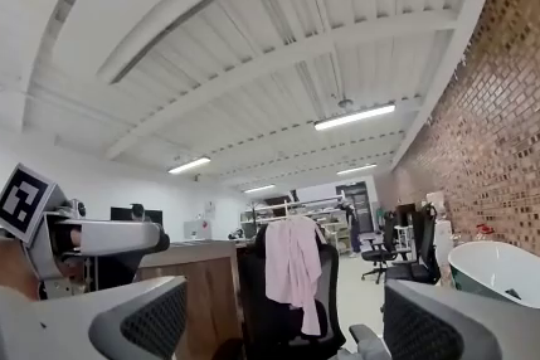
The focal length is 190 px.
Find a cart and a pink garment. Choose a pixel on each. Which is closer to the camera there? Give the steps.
Cart: at (198, 320), depth ≈ 72.5 cm
Pink garment: at (293, 270), depth ≈ 87.0 cm
Compare the depths: 72.5 < 87.0
Answer: cart
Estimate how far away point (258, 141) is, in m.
3.876
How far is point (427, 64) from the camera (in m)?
1.948
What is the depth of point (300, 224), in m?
0.971
